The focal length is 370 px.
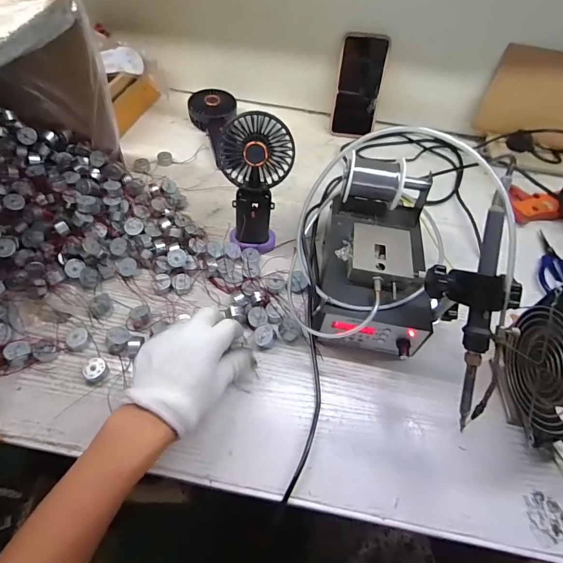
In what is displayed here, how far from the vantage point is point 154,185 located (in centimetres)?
53.1

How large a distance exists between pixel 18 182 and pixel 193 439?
382mm

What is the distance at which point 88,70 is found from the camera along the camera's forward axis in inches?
16.32

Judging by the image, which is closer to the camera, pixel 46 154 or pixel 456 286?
pixel 456 286

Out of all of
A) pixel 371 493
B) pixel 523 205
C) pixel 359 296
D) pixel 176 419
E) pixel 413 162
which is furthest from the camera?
pixel 413 162

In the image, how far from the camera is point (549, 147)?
642 millimetres

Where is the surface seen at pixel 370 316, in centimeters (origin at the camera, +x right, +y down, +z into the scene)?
(8.8, 3.2, 38.5)

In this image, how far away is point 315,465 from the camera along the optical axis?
38.0 centimetres

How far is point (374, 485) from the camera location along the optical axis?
378 millimetres

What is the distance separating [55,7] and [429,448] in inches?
22.62

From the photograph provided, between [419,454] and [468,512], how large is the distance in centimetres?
5.7

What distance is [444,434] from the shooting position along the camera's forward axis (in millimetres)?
408

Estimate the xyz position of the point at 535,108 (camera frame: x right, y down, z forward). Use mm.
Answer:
(436, -304, 626)

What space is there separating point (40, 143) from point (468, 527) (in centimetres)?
65.4

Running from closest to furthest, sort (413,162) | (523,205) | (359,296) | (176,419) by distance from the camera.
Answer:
(176,419)
(359,296)
(523,205)
(413,162)

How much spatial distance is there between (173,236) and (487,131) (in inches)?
23.68

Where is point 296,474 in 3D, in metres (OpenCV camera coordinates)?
(0.012, 0.172, 0.366)

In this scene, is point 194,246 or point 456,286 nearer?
point 456,286

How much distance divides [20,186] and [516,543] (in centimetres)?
65.0

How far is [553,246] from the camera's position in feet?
1.817

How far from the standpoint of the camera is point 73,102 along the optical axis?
45.2 centimetres

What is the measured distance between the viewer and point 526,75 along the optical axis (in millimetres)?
605

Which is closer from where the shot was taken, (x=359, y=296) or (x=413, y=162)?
(x=359, y=296)
